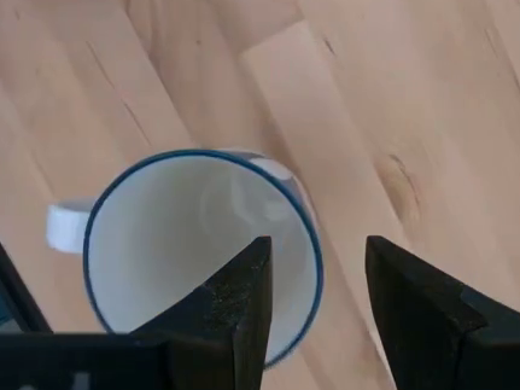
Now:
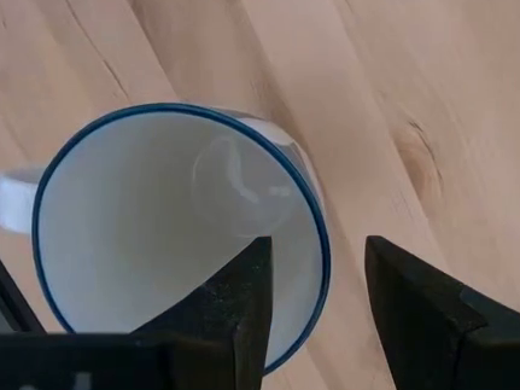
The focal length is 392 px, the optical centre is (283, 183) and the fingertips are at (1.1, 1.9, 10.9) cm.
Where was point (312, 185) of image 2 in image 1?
[308, 210]
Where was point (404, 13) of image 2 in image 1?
[384, 67]
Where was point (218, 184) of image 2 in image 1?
[223, 210]
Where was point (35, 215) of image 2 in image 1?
[87, 237]
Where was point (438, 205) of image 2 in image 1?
[416, 226]
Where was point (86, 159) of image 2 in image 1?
[129, 195]
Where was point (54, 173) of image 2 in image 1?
[104, 203]
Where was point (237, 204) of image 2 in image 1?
[241, 228]
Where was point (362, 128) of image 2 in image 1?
[349, 161]
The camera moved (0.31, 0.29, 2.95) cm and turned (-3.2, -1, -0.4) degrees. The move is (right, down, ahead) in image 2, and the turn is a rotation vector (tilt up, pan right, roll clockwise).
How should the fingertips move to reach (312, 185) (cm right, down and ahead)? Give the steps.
In image 1: (308, 210)
Lens distortion: small
Without the rotation = (308, 210) rotated by (3.2, 1, 0.4) degrees = (315, 188)
Parallax in x = 315 - 312 = 3 px, too small to triangulate
Estimated depth ≈ 12.5 cm
Right of the camera = (x - centre x) · depth / focal length = (312 - 283) · 12.5 / 392 = 0.9 cm
Down from the camera = (y - centre y) · depth / focal length = (185 - 183) · 12.5 / 392 = 0.1 cm
From the fingertips = (right, down, depth) - fingertips = (0.9, 0.1, 12.5) - (1.1, 1.9, 10.9) = (-0.2, -1.8, 1.6) cm
Between the fingers? no
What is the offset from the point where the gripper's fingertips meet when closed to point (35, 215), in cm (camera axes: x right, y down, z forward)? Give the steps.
In image 1: (87, 237)
Lens distortion: small
Without the rotation = (87, 237) rotated by (3.2, 1, 0.4) degrees = (96, 213)
Parallax in x = 96 - 35 = 61 px
Pixels from centre = 96 - 283 = -187 px
Depth = (focal length · move right - pixels from centre · move ahead) / parallax = (392 · 0.31 - (-187) · 2.95) / 61 = (121.52 - (-551.65)) / 61 = 673.17 / 61 = 11.0 cm
Right of the camera = (x - centre x) · depth / focal length = (35 - 283) · 11.0 / 392 = -7.0 cm
Down from the camera = (y - centre y) · depth / focal length = (215 - 183) · 11.0 / 392 = 0.9 cm
From the fingertips = (right, down, depth) - fingertips = (-7.0, 0.9, 11.0) - (1.1, 1.9, 10.9) = (-8.1, -1.0, 0.1) cm
Between the fingers? no
